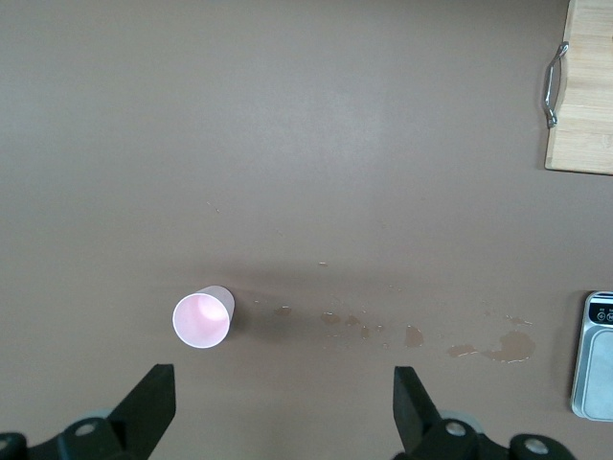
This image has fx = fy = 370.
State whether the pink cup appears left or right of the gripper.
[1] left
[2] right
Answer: 1
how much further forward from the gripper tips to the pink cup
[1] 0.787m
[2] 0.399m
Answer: 2
